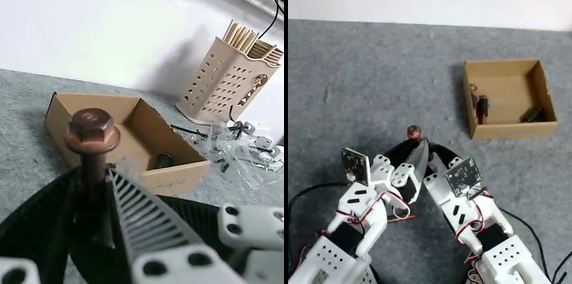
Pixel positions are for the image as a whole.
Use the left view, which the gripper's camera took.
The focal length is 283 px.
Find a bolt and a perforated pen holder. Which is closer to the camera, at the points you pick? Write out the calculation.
Bolt: at (92, 133), depth ≈ 10.3 cm
Perforated pen holder: at (228, 69), depth ≈ 51.5 cm
Depths: 10.3 < 51.5
Closer: bolt
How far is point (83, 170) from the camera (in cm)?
11.8
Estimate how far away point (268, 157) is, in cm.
53.0
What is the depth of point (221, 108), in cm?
58.3
